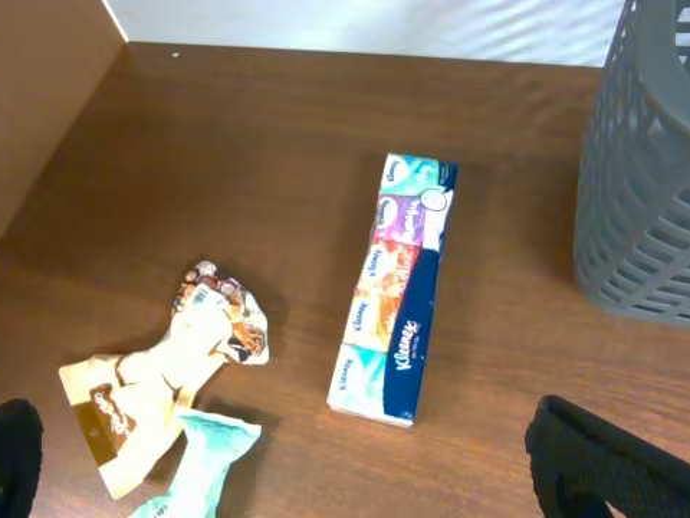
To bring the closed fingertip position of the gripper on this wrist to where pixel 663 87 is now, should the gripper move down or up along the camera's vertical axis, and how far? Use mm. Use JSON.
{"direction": "up", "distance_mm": 112}

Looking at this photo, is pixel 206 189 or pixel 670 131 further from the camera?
pixel 206 189

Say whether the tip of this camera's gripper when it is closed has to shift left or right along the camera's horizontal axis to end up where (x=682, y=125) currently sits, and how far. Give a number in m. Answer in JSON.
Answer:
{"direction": "right", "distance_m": 0.157}

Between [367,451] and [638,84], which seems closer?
[638,84]

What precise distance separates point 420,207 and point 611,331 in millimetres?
210

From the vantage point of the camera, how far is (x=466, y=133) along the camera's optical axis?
0.58m

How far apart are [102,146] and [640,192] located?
647 millimetres

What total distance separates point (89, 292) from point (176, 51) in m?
0.42

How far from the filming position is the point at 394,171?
0.49 metres

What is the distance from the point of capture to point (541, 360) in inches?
17.64

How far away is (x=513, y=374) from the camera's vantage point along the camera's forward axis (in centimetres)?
44.5

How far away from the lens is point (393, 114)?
609mm

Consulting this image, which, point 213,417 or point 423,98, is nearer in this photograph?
point 213,417

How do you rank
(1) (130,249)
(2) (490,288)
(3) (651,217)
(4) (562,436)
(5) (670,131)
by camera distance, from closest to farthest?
1. (4) (562,436)
2. (5) (670,131)
3. (3) (651,217)
4. (2) (490,288)
5. (1) (130,249)

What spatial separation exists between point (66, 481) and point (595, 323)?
1.756 ft

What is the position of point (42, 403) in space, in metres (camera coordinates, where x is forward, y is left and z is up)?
(0.477, 0.329, -0.157)

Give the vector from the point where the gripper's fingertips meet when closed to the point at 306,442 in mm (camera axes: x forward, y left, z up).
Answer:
(340, 27, -137)

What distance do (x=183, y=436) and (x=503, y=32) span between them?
59.6cm

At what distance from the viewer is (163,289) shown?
1.728ft

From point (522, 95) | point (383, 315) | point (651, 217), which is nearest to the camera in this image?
point (651, 217)

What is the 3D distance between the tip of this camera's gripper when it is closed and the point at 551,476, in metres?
0.05

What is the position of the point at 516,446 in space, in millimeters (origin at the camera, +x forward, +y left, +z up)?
(90, -32, -35)

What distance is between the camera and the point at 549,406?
0.09 meters

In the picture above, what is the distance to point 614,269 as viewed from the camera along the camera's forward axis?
38.1 cm

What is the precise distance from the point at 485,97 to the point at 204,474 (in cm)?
53.5

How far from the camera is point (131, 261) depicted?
55.0 cm

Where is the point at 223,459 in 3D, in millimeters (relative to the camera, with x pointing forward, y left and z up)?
(415, 111, -183)
